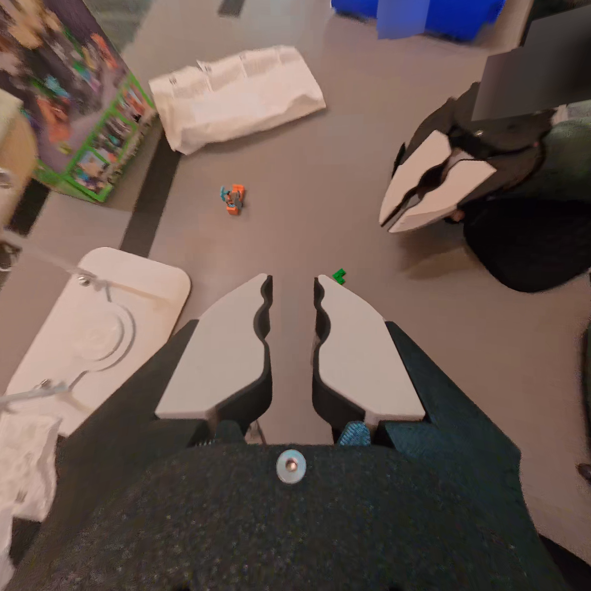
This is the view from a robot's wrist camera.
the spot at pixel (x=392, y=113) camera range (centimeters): 38.9
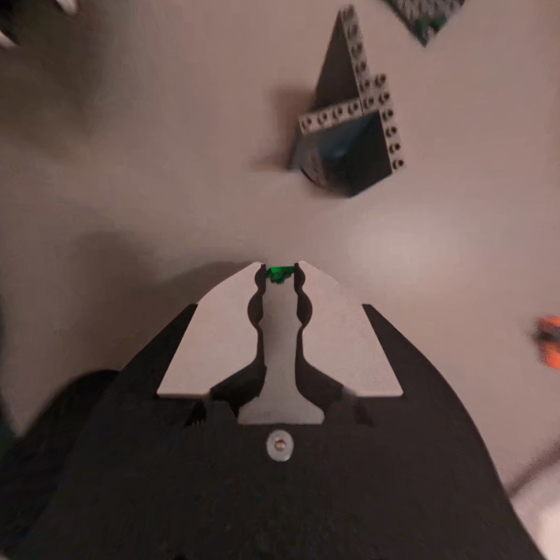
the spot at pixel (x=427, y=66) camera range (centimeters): 17.1
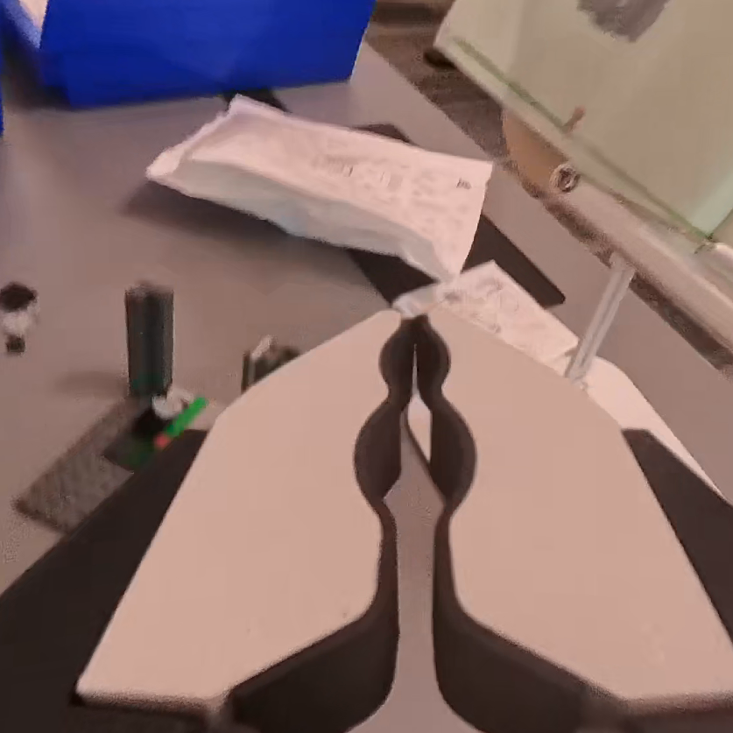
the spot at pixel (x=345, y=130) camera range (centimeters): 62.0
